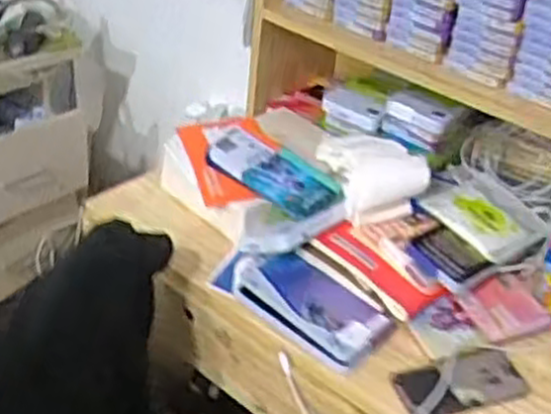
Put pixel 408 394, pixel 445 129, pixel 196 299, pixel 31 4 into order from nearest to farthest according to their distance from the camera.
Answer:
pixel 408 394, pixel 196 299, pixel 445 129, pixel 31 4

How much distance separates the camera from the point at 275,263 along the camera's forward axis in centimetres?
104.0

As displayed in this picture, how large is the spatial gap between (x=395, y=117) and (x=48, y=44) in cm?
79.5

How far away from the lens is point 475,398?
0.921 m

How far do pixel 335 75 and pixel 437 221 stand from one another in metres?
0.411

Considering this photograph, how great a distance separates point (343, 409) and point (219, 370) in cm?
20.5

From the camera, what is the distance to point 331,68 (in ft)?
4.389

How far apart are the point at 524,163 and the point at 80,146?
0.884 metres

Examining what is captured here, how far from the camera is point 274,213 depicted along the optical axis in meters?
1.068

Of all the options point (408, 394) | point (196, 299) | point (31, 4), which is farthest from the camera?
point (31, 4)

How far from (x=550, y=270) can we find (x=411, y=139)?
1.021ft

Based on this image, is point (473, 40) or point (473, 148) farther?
point (473, 148)

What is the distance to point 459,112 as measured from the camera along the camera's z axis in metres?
1.149

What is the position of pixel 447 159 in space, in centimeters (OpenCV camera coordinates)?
(27.8, -7.6, 126.1)

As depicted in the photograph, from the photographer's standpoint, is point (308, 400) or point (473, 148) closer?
point (308, 400)

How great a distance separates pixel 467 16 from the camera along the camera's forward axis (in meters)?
1.079

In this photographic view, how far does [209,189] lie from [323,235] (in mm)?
176

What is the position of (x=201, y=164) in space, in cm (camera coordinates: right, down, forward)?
(-10.4, -5.9, 111.2)

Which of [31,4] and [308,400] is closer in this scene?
[308,400]

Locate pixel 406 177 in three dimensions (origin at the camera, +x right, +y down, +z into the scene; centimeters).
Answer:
(18.6, -4.2, 111.6)

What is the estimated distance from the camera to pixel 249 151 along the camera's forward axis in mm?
1111

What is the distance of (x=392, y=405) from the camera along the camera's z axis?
0.913 meters

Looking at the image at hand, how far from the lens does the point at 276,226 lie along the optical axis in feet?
3.469
